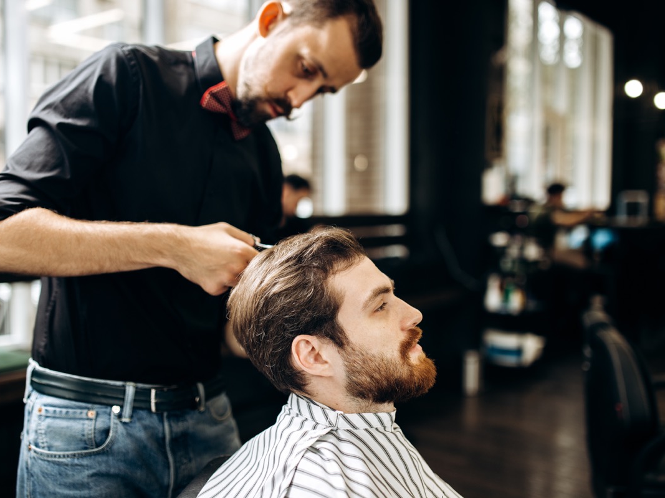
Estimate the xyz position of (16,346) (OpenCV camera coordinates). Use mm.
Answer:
(-1431, 442, 2747)

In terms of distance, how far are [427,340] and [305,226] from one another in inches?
55.5

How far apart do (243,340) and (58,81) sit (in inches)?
23.8

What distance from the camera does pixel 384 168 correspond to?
4986 millimetres

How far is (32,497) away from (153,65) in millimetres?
848

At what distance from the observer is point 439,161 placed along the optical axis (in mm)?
4828

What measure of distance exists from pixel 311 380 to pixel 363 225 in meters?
3.40

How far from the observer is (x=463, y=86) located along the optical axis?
4.63 meters

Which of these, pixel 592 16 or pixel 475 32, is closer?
pixel 475 32

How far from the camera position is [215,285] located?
3.55ft

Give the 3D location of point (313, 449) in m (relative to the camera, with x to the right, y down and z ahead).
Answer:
(-0.03, 0.36, 1.07)

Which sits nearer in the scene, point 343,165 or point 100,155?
point 100,155

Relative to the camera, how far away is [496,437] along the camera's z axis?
11.9ft

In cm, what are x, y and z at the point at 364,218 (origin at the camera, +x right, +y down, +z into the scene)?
(24, -23, 451)

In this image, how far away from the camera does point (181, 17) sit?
372cm

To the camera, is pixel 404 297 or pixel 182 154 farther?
pixel 404 297

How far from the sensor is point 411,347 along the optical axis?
1161 millimetres

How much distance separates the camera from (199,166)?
1240 millimetres

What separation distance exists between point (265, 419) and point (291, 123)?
2282mm

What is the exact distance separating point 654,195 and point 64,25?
8.21 meters

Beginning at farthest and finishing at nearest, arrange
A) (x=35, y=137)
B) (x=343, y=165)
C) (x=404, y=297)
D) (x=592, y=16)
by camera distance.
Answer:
(x=592, y=16)
(x=343, y=165)
(x=404, y=297)
(x=35, y=137)

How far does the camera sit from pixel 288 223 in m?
3.34

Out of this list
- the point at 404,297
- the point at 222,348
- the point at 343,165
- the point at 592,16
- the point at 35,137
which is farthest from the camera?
the point at 592,16
